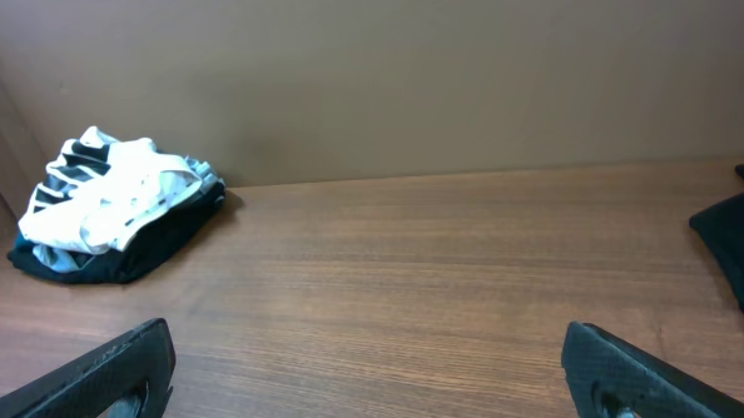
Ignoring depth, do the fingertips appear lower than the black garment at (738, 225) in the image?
yes
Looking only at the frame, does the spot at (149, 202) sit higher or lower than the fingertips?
higher
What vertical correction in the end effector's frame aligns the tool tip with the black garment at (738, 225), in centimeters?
11.5 centimeters down
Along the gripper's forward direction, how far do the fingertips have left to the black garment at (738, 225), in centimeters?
about 26.2 centimeters
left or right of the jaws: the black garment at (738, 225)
right
